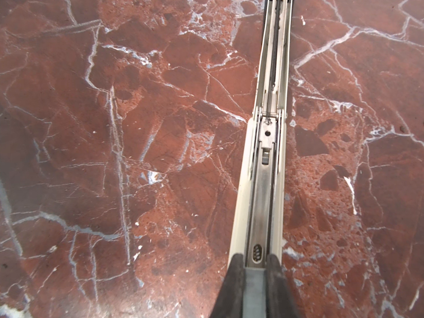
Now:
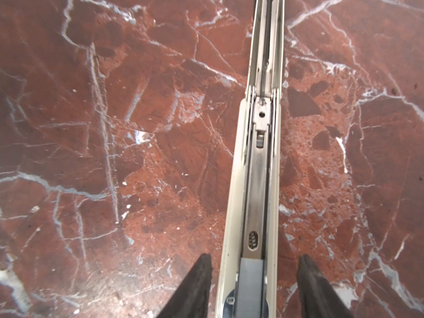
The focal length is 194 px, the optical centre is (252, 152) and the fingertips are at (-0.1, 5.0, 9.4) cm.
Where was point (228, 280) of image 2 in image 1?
out of view
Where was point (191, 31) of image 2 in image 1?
[203, 73]
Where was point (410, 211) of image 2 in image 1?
out of view
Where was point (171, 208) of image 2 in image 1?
[180, 250]
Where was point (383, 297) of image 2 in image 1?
out of view
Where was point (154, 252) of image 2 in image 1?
[163, 295]
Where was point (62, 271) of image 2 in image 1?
[74, 313]
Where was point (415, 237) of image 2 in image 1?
out of view
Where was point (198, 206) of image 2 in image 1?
[207, 248]
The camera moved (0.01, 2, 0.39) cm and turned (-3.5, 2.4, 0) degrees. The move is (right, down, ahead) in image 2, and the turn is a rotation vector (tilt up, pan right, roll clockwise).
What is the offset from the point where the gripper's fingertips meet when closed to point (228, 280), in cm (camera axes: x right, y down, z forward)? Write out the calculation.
Same point in image 1: out of view, so can't triangulate
Estimated depth ≈ 10.3 cm
Right of the camera ≈ -1.3 cm
Down from the camera ≈ 6.4 cm
Offset = (right, down, depth) − fingertips = (-1.3, 6.4, 10.3) − (-0.1, 5.0, 9.4) = (-1.2, 1.4, 0.9) cm
Between the fingers? maybe
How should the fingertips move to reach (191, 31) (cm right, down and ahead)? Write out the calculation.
Same point in image 1: (203, 73)
Lens distortion: small, but non-square pixels can throw off triangulation
Estimated depth ≈ 17.1 cm
Right of the camera ≈ -5.3 cm
Down from the camera ≈ -10.0 cm
Offset = (right, down, depth) − fingertips = (-5.3, -10.0, 17.1) − (-0.1, 5.0, 9.4) = (-5.2, -15.0, 7.7) cm
Between the fingers? no
